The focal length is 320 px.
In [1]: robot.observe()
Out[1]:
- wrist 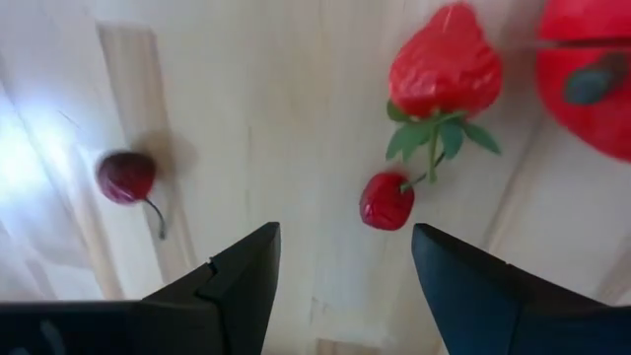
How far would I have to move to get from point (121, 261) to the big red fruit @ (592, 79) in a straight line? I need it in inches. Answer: The estimated distance from the big red fruit @ (592, 79) to point (121, 261) is 8.6 inches.
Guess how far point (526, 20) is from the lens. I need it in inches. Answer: From the viewpoint of this photo, point (526, 20) is 4.0 inches away.
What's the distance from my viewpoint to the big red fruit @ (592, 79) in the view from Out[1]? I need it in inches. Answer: In camera coordinates, the big red fruit @ (592, 79) in the view from Out[1] has a depth of 2.7 inches.
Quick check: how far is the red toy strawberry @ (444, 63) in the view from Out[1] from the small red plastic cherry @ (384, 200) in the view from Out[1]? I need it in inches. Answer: The estimated distance from the small red plastic cherry @ (384, 200) in the view from Out[1] to the red toy strawberry @ (444, 63) in the view from Out[1] is 2.2 inches.
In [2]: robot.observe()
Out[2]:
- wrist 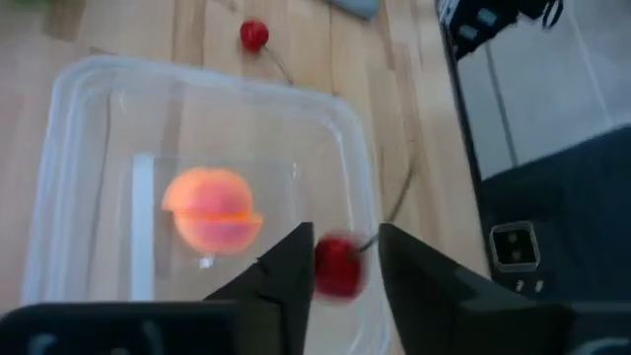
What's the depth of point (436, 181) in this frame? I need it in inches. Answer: The picture puts point (436, 181) at a depth of 13.6 inches.
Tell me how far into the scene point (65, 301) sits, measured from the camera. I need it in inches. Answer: From the viewpoint of this photo, point (65, 301) is 7.1 inches away.
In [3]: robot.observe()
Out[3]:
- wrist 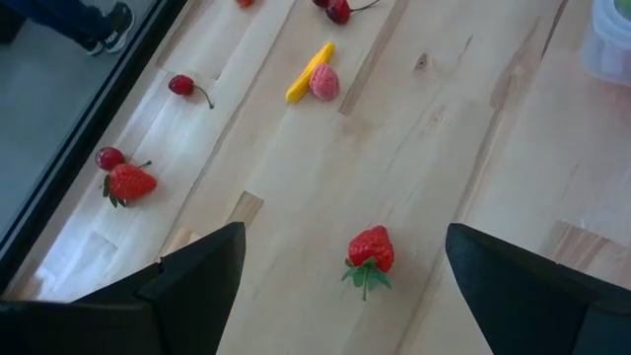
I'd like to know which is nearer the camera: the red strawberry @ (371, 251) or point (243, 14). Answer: Of point (243, 14) and the red strawberry @ (371, 251), the one nearer the lens is the red strawberry @ (371, 251).
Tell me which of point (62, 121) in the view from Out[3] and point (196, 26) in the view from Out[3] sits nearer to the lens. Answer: In the depth comparison of point (62, 121) in the view from Out[3] and point (196, 26) in the view from Out[3], the closer one is point (196, 26) in the view from Out[3].
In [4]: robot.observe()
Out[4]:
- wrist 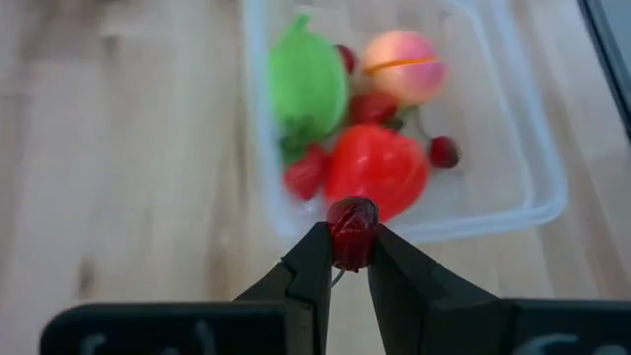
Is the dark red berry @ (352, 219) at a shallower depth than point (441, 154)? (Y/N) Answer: Y
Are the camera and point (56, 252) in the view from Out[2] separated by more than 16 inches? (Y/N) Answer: N
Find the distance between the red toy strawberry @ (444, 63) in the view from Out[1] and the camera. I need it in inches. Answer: The range from the camera to the red toy strawberry @ (444, 63) in the view from Out[1] is 3.4 inches.
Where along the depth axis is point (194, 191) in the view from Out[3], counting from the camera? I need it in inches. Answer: Point (194, 191) in the view from Out[3] is at a depth of 11.5 inches.
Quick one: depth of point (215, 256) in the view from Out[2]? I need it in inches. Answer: The estimated depth of point (215, 256) in the view from Out[2] from the camera is 8.5 inches.
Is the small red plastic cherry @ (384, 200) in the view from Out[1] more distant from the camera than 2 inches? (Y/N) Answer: Y
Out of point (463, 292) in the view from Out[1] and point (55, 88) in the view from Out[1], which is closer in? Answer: Of the two, point (463, 292) in the view from Out[1] and point (55, 88) in the view from Out[1], the one nearest the camera is point (463, 292) in the view from Out[1].
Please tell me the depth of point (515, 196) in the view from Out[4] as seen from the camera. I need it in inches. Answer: The camera is separated from point (515, 196) in the view from Out[4] by 9.9 inches.
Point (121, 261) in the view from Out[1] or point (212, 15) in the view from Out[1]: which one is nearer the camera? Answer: Of point (121, 261) in the view from Out[1] and point (212, 15) in the view from Out[1], the shallower in depth is point (212, 15) in the view from Out[1].
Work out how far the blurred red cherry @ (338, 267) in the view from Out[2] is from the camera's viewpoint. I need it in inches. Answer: The range from the camera to the blurred red cherry @ (338, 267) in the view from Out[2] is 4.0 inches.
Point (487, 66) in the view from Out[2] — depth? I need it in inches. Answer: The estimated depth of point (487, 66) in the view from Out[2] from the camera is 83.6 inches.
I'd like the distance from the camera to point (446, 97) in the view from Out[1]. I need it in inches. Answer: Looking through the camera, point (446, 97) in the view from Out[1] is about 3.5 inches away.
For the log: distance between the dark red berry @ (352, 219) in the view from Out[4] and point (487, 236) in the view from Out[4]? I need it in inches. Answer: The direct distance between the dark red berry @ (352, 219) in the view from Out[4] and point (487, 236) in the view from Out[4] works out to 7.3 inches.
